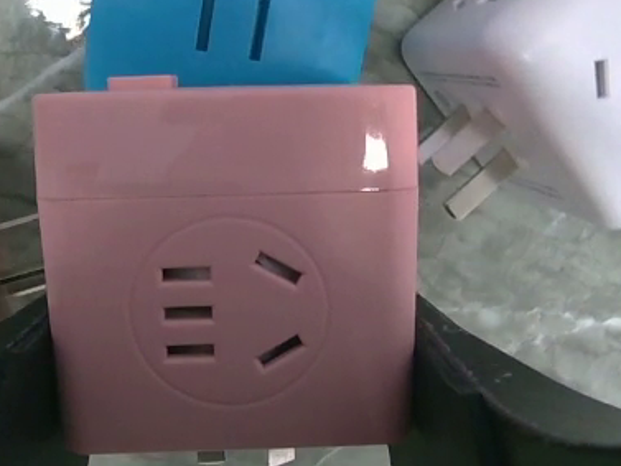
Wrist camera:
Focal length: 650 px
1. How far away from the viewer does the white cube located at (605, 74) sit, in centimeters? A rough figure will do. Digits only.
13
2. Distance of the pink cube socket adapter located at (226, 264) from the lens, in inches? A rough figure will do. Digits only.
4
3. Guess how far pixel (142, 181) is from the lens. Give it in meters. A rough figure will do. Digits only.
0.10
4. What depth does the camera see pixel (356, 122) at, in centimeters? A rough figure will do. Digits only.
10
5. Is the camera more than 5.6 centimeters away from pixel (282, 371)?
yes
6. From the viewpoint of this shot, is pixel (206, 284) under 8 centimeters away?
no
